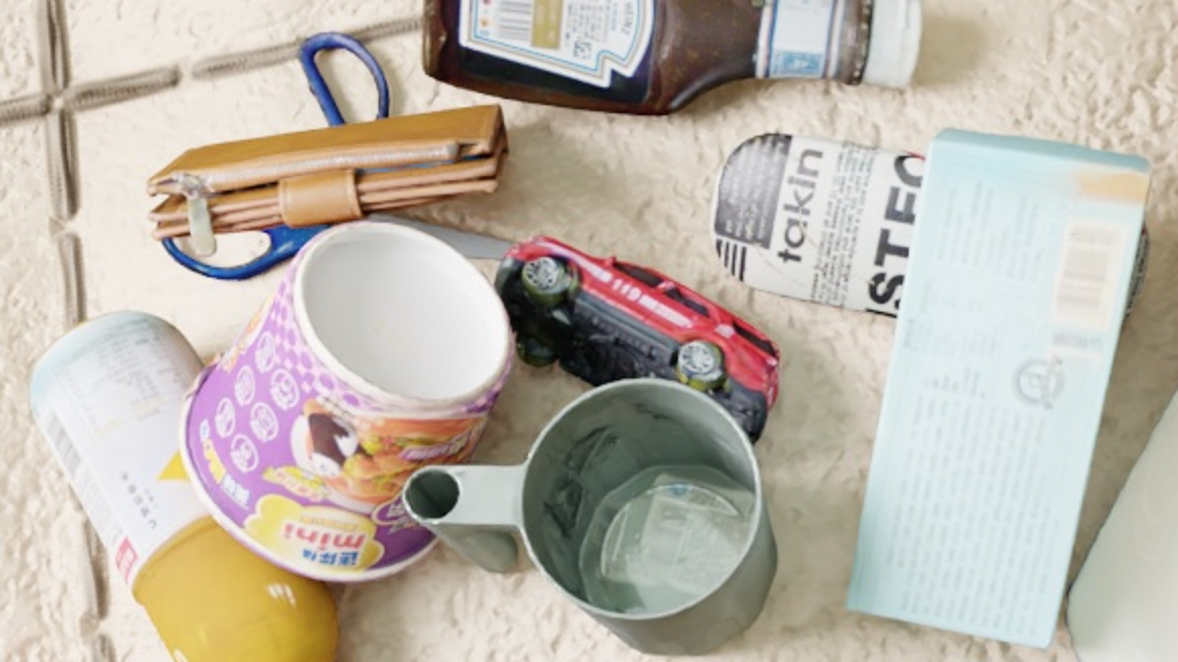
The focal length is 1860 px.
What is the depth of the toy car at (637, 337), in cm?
71.7
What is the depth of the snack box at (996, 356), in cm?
65.6
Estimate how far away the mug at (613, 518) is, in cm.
67.5
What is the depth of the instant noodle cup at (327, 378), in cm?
68.0
